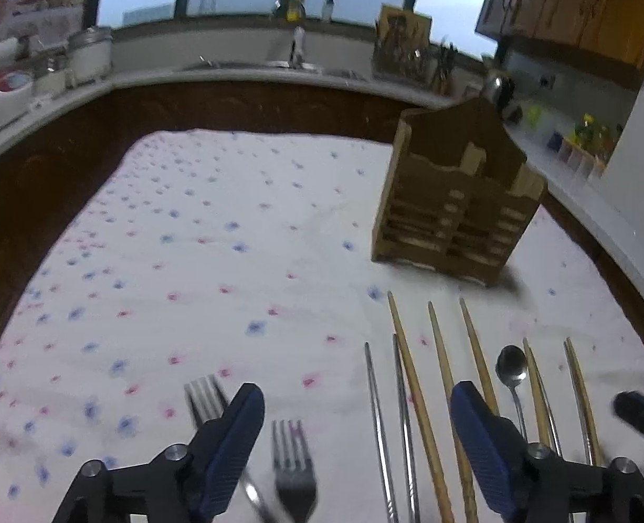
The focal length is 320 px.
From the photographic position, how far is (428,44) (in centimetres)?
132.0

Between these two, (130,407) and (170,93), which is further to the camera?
(170,93)

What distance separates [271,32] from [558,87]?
147.6 centimetres

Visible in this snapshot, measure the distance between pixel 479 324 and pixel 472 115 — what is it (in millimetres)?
210

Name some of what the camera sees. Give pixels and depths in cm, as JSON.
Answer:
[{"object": "wooden utensil holder", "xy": [453, 205], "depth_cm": 27.3}, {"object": "dotted tablecloth", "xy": [170, 269], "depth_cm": 27.7}, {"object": "spoon", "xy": [511, 369], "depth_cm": 22.6}]

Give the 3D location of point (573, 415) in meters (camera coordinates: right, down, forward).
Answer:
(0.226, 0.133, 0.201)

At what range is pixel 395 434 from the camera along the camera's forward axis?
18.7 centimetres

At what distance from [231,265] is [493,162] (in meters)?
0.281

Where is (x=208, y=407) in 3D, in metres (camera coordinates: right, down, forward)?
(-0.072, 0.087, 0.176)

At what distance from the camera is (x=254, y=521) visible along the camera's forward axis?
0.438ft

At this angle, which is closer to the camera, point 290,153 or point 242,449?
point 242,449

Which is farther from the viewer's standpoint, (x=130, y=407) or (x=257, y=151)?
(x=257, y=151)

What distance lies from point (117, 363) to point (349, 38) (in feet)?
5.819

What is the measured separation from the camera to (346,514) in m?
0.143

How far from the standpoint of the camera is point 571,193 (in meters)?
0.583

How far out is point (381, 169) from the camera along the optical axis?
0.514 meters

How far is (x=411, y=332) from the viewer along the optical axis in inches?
10.20

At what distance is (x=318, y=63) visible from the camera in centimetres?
149.4
